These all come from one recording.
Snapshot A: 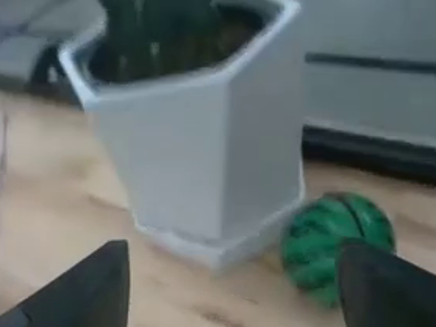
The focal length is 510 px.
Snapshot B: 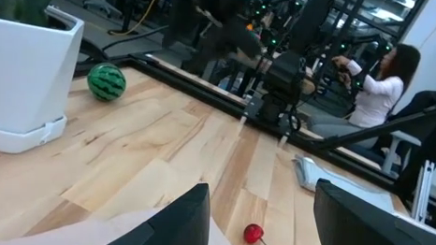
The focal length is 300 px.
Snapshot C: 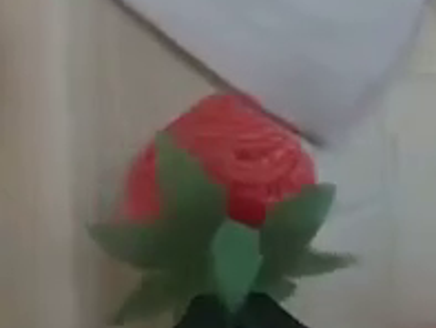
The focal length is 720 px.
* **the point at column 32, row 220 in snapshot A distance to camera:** 41.3 cm
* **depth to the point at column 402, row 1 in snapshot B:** 382.2 cm
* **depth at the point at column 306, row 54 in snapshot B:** 67.0 cm
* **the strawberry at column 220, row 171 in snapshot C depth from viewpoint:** 11.3 cm
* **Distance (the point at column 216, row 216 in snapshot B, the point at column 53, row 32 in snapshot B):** 26.4 cm
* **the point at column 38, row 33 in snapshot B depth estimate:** 29.0 cm
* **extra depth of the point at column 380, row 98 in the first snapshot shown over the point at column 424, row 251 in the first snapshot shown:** 155.9 cm
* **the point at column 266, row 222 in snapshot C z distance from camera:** 11.0 cm
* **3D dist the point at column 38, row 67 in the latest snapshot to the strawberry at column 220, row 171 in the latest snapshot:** 4.4 cm
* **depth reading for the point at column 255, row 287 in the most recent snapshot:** 10.9 cm
